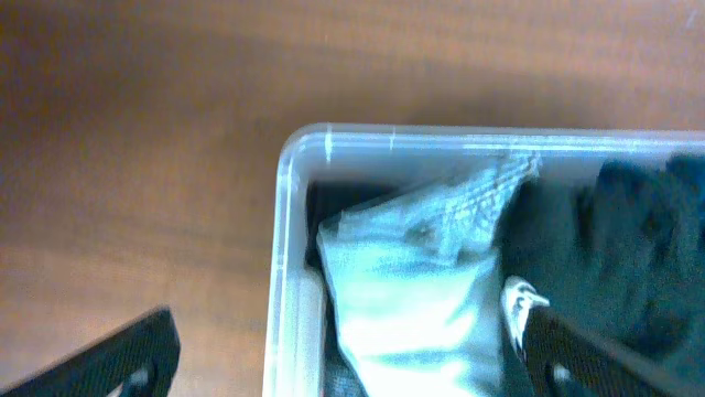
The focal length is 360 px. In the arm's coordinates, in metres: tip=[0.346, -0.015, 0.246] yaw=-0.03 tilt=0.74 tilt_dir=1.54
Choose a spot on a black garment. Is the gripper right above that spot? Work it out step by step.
Black garment: at (598, 243)
Going straight down, the gripper lands at: (352, 313)
Offset right in the picture ≈ 0.145 m
Offset up in the picture ≈ 0.040 m
Picture right, in the arm's axes = (cos(yaw), sin(yaw)) = (cos(-0.03), sin(-0.03)) = (1.000, -0.030)
Picture up, in the arm's axes = (-sin(yaw), cos(yaw)) = (0.030, 1.000)
Move = offset right × picture right + offset up × picture up = 0.145 × (1.000, -0.030) + 0.040 × (0.030, 1.000) = (0.146, 0.036) m
New position = tip + move = (0.346, -0.015) + (0.146, 0.036) = (0.492, 0.021) m
Distance to move = √(0.146² + 0.036²) = 0.150 m
Lined up (within 0.02 m)? 0.150 ≥ 0.02, so no
